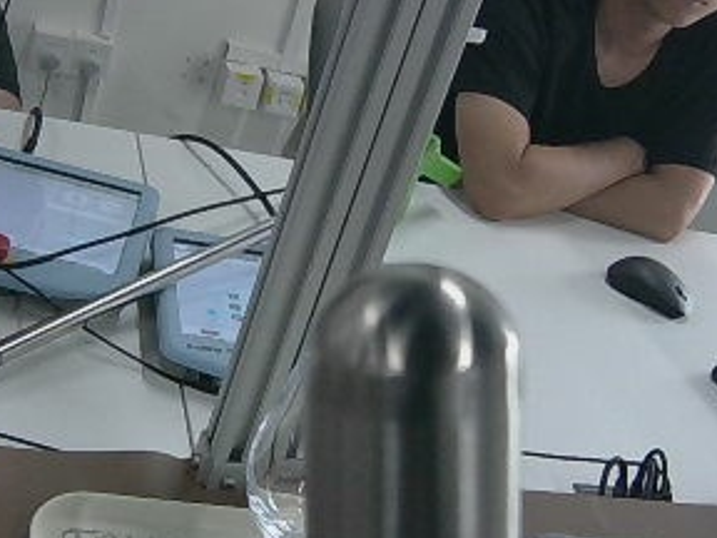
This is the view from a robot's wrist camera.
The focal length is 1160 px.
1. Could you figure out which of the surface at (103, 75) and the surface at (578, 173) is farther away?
surface at (103, 75)
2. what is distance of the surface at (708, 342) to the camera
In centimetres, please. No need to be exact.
136
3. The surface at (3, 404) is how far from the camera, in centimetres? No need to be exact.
89
